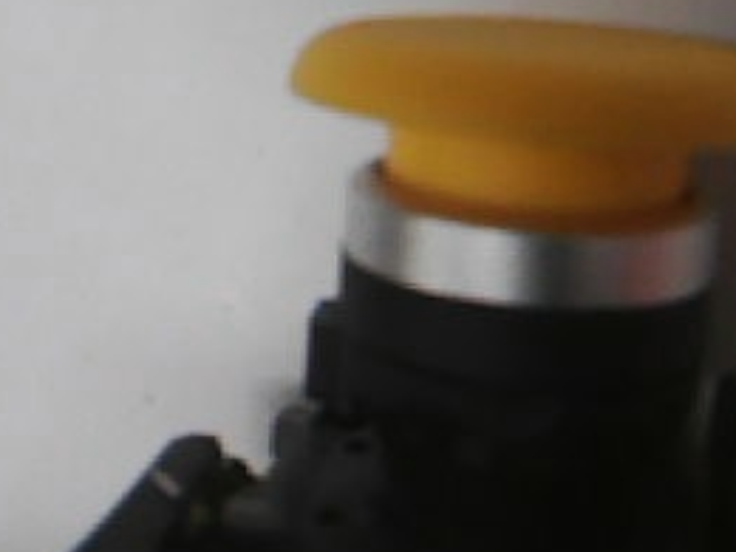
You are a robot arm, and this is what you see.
**Question:** Tell me the distance from the viewpoint to the point at [24, 123]. Answer in mm.
**Answer:** about 139 mm

**Question:** what depth is the point at [208, 179] at
Answer in mm.
**Answer:** about 135 mm

**Question:** Using depth, how far is the point at [341, 92] from the point at [24, 123] in mm?
**Answer:** about 49 mm

**Question:** How long would a straight line from the point at [660, 230] to the point at [202, 536] be in mm?
**Answer:** about 39 mm

**Question:** How far apart, point to point, are the point at [208, 179] and the point at [431, 420] in mm?
**Answer:** about 43 mm

**Question:** Camera distance of the point at [658, 403] in mm?
**Answer:** about 103 mm

